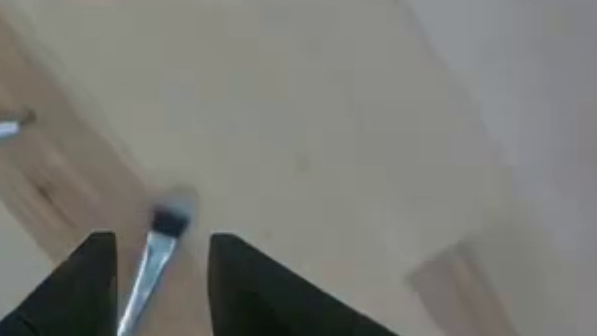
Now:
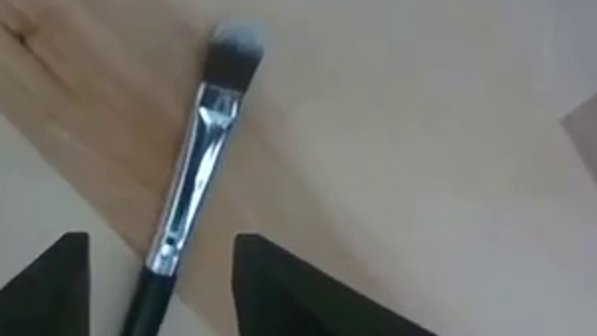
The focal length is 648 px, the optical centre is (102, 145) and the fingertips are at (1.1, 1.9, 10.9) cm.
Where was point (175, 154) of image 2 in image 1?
[133, 270]
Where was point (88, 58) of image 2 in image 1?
[84, 208]
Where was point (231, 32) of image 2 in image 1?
[172, 202]
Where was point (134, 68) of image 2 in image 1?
[111, 216]
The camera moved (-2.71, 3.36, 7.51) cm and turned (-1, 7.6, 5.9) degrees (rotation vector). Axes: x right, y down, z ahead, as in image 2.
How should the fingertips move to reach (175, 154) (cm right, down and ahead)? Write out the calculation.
Match in image 1: (133, 270)
Lens distortion: small
With the camera's turn undone = (133, 270) rotated by (1, -7.6, -5.9) degrees = (59, 259)
Shift in x = 59 - 175 = -116 px
Pixels from centre = 59 - 102 = -43 px
Depth = (focal length * move right - pixels from centre * move ahead) / shift = (648 * (-2.71) - (-43) * 7.51) / (-116) = (-1756.08 - (-322.93)) / (-116) = -1433.15 / (-116) = 12.4 cm
Right of the camera = (x - centre x) * depth / focal length = (175 - 102) * 12.4 / 648 = 1.4 cm
Down from the camera = (y - centre y) * depth / focal length = (154 - 145) * 12.4 / 648 = 0.2 cm
From the fingertips = (right, down, depth) - fingertips = (1.4, 0.2, 12.4) - (1.1, 1.9, 10.9) = (0.3, -1.7, 1.5) cm
Between the fingers? no
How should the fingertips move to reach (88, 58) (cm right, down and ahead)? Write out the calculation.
Match in image 1: (84, 208)
Lens distortion: small
With the camera's turn undone = (84, 208) rotated by (1, -7.6, -5.9) degrees = (4, 203)
Shift in y = 203 - 58 = 145 px
Pixels from centre = 203 - 145 = 58 px
Depth = (focal length * move down - pixels from centre * move ahead) / shift = (648 * 3.36 - 58 * 7.51) / 145 = (2177.28 - 435.58) / 145 = 1741.7 / 145 = 12.0 cm
Right of the camera = (x - centre x) * depth / focal length = (88 - 102) * 12.0 / 648 = -0.3 cm
Down from the camera = (y - centre y) * depth / focal length = (58 - 145) * 12.0 / 648 = -1.6 cm
From the fingertips = (right, down, depth) - fingertips = (-0.3, -1.6, 12.0) - (1.1, 1.9, 10.9) = (-1.4, -3.5, 1.1) cm
Between the fingers? no
